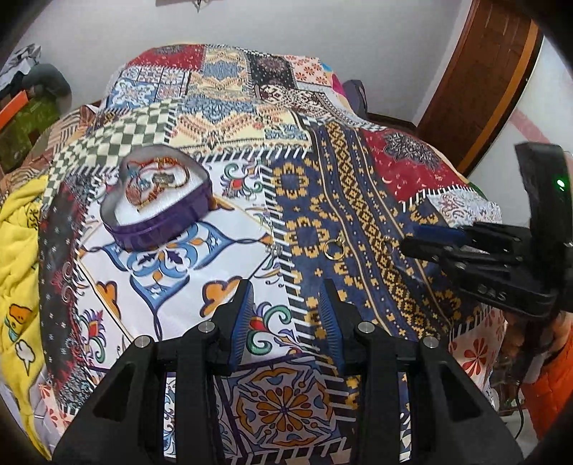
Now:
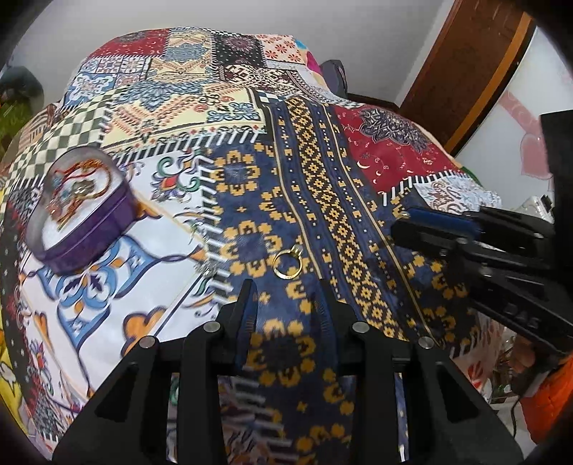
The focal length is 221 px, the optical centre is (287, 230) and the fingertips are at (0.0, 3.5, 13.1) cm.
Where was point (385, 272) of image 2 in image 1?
[405, 262]
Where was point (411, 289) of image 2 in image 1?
[425, 275]
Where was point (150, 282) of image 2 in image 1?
[227, 258]
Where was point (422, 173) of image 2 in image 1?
[434, 187]
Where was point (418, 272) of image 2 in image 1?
[429, 262]
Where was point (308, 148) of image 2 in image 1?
[344, 165]
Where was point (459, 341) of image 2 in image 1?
[465, 318]
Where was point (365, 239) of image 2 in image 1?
[389, 237]
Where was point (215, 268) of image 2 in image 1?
[280, 249]
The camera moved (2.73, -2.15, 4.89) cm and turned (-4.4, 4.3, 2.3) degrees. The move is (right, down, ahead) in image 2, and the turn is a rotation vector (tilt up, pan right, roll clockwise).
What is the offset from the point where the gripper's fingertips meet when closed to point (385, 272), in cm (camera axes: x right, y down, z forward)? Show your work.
In image 1: (405, 262)
Lens distortion: significant, but it mostly cancels in the depth
Corrected for the turn = (405, 262) rotated by (4.4, -4.3, -2.3) degrees = (385, 240)
Parallax in y = 240 - 272 = -32 px
Pixels from centre = 240 - 230 = 10 px
Depth = (focal length * move down - pixels from centre * move ahead) / parallax = (221 * (-2.15) - 10 * 4.89) / (-32) = (-475.15 - 48.9) / (-32) = -524.05 / (-32) = 16.4 cm
Right of the camera ≈ 8.0 cm
Down from the camera ≈ 3.4 cm
Offset = (right, down, depth) - fingertips = (8.0, 3.4, 16.4) - (0.0, 3.5, 13.1) = (8.0, -0.1, 3.3) cm
Would closing now pinch that exact spot? no
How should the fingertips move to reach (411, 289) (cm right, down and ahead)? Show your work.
In image 1: (425, 275)
Lens distortion: significant, but it mostly cancels in the depth
Corrected for the turn = (425, 275) rotated by (4.4, -4.3, -2.3) degrees = (403, 251)
Parallax in y = 251 - 289 = -38 px
Pixels from centre = 251 - 230 = 21 px
Depth = (focal length * move down - pixels from centre * move ahead) / parallax = (221 * (-2.15) - 21 * 4.89) / (-38) = (-475.15 - 102.69) / (-38) = -577.84 / (-38) = 15.2 cm
Right of the camera ≈ 10.0 cm
Down from the camera ≈ 4.7 cm
Offset = (right, down, depth) - fingertips = (10.0, 4.7, 15.2) - (0.0, 3.5, 13.1) = (10.0, 1.2, 2.1) cm
Would closing now pinch that exact spot? no
